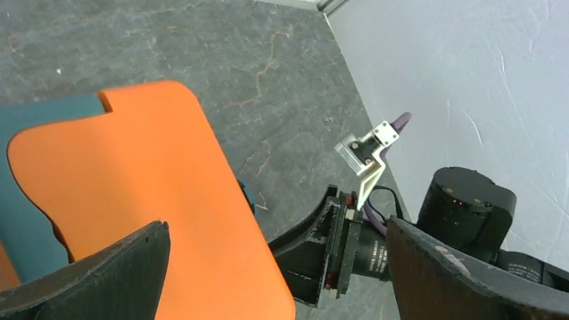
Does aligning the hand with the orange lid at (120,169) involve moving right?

No

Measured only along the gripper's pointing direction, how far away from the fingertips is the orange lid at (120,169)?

About 71 mm.

